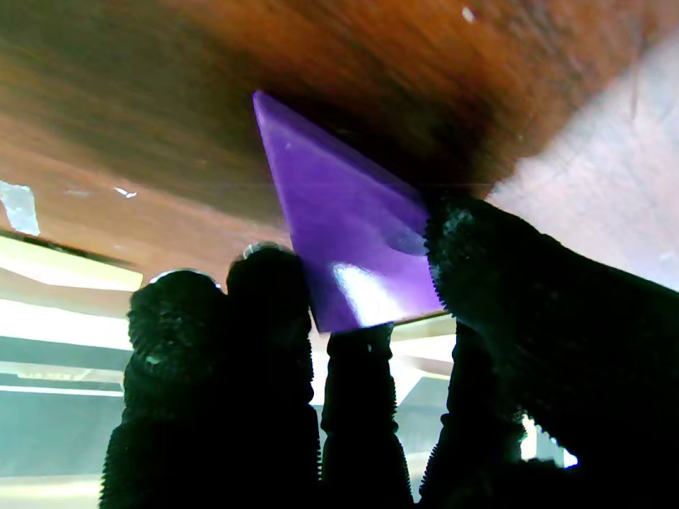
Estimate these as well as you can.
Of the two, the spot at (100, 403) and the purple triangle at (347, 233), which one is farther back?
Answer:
the spot at (100, 403)
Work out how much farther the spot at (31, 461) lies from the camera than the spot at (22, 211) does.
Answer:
27 centimeters
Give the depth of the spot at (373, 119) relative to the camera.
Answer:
7 centimeters
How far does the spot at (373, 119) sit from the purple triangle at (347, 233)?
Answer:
3 centimeters
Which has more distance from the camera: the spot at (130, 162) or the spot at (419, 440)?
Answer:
the spot at (419, 440)
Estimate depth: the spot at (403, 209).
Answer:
9 centimeters
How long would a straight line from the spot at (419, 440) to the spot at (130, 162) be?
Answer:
80 centimeters
